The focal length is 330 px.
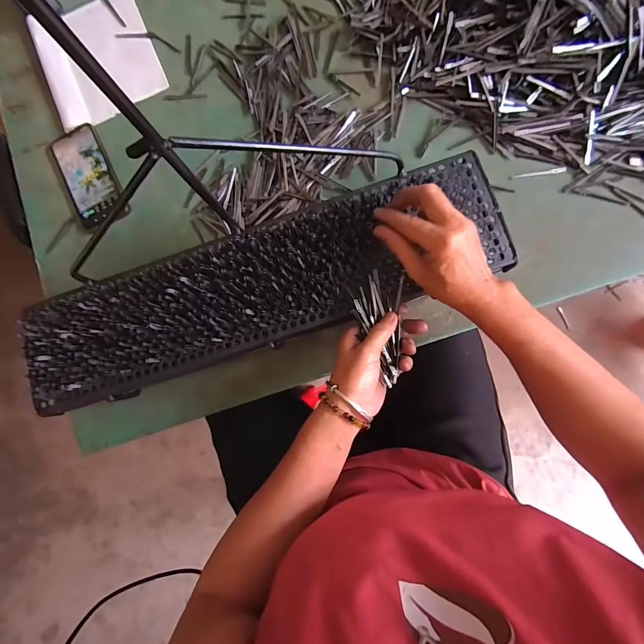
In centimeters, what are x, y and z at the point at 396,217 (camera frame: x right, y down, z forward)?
(7.2, -10.1, 31.6)

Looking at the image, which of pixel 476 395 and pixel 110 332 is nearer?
pixel 110 332

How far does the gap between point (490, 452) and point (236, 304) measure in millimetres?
379

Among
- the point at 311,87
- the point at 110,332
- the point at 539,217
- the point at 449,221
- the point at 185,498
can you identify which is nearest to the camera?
the point at 449,221

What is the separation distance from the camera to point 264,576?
273 mm

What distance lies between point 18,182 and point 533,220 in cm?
76.4

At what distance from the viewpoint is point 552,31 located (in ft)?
1.322

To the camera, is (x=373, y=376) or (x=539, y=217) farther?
(x=539, y=217)

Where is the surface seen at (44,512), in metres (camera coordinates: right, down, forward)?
(-0.937, 0.642, 1.107)

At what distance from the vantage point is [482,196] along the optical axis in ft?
1.236

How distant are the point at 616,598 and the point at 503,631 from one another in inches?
2.63

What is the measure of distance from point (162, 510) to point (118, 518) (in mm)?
206

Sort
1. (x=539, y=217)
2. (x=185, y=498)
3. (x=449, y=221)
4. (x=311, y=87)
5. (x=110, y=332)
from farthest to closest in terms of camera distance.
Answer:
1. (x=185, y=498)
2. (x=311, y=87)
3. (x=539, y=217)
4. (x=110, y=332)
5. (x=449, y=221)

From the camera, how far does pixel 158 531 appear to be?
106.7 cm

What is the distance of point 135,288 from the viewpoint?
39.6cm

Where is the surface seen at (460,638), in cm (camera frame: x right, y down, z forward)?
(8.0, 18.3, 19.0)

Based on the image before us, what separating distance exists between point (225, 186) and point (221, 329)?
0.746ft

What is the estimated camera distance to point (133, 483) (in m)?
1.146

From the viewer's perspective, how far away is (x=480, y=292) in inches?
12.06

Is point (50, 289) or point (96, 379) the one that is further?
point (50, 289)

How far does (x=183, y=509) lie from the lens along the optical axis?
3.440 ft

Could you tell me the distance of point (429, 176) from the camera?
390 millimetres

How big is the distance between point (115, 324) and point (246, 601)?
1.027 ft
